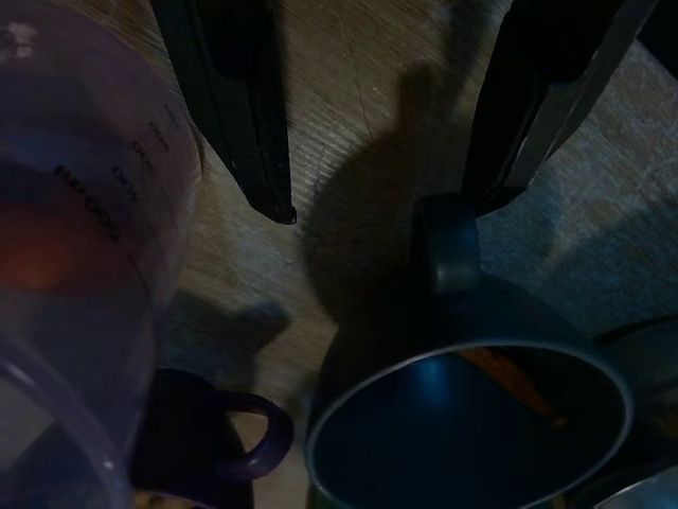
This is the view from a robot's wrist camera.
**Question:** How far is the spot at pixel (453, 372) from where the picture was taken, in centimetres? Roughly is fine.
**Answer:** Depth: 17 centimetres.

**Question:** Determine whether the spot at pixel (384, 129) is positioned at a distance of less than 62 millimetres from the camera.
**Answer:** Nope.

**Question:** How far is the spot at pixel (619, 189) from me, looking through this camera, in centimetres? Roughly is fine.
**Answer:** Maybe 14 centimetres.

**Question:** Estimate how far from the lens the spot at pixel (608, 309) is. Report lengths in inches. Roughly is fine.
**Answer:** Roughly 7 inches.

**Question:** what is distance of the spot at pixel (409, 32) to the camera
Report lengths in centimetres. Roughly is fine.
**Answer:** Approximately 11 centimetres.

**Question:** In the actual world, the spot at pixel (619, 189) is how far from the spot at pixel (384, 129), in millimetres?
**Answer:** 82 millimetres

